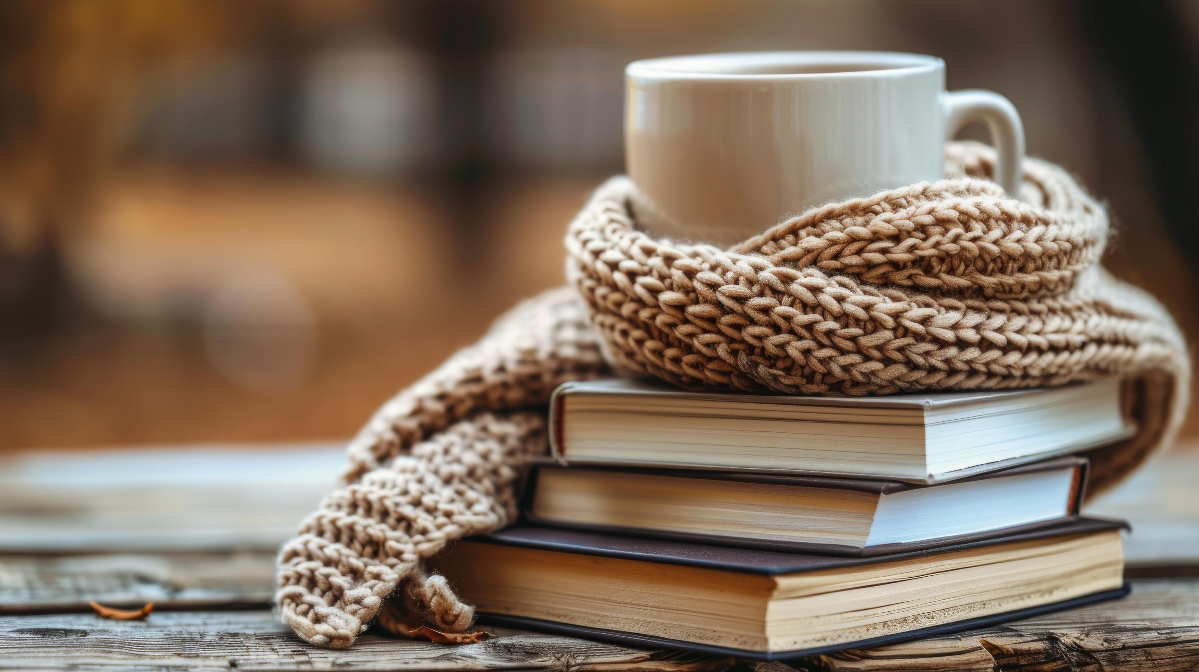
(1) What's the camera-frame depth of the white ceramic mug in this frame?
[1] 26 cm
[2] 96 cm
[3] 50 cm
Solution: [3]
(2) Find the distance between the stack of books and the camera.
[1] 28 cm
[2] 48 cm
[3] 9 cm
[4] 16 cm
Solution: [2]
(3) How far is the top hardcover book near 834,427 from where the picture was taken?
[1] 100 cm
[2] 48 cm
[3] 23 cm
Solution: [2]
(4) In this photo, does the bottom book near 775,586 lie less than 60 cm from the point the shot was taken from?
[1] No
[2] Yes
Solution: [2]
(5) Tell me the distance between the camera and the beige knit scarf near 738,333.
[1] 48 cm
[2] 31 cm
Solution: [1]
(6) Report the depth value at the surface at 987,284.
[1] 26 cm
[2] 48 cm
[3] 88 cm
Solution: [2]
